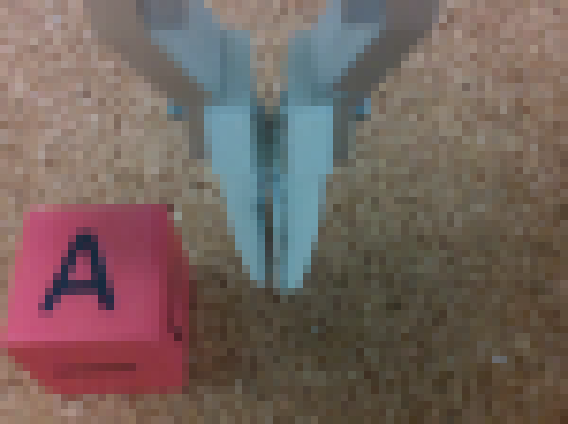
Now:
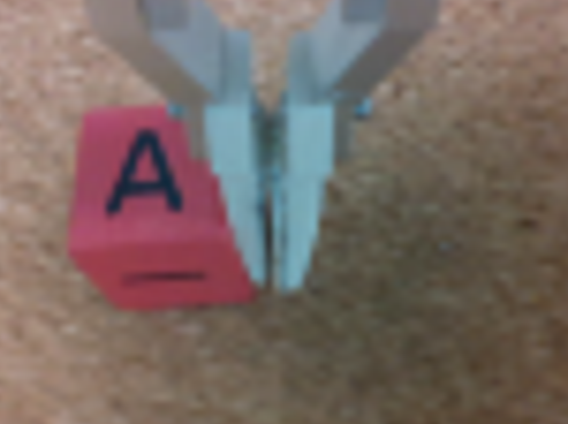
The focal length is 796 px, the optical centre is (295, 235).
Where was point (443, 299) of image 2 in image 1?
[313, 379]
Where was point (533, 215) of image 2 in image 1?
[401, 297]
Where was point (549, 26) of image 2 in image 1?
[425, 116]
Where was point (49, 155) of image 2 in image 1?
out of view
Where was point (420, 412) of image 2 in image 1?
out of view
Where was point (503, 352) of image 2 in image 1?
out of view
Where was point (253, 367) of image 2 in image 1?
out of view
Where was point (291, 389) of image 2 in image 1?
out of view
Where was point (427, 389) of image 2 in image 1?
out of view
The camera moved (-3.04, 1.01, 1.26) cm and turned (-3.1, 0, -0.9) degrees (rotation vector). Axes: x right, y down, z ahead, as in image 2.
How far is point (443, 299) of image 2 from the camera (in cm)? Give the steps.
In image 1: (313, 379)
Lens distortion: small
With the camera's turn undone = (313, 379) rotated by (3.1, 0, 0.9) degrees = (311, 335)
Parallax in x = 311 − 443 = -132 px
Pixels from centre = 311 − 295 = 16 px
Depth = (focal length × move right − pixels from centre × move ahead) / parallax = (796 × (-3.04) − 16 × 1.26) / (-132) = (-2419.84 − 20.16) / (-132) = -2440 / (-132) = 18.5 cm
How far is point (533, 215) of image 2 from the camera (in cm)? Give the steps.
In image 1: (401, 297)
Lens distortion: small
With the camera's turn undone = (401, 297) rotated by (3.1, 0, 0.9) degrees = (400, 255)
Parallax in x = 400 − 533 = -133 px
Pixels from centre = 400 − 295 = 105 px
Depth = (focal length × move right − pixels from centre × move ahead) / parallax = (796 × (-3.04) − 105 × 1.26) / (-133) = (-2419.84 − 132.3) / (-133) = -2552.14 / (-133) = 19.2 cm
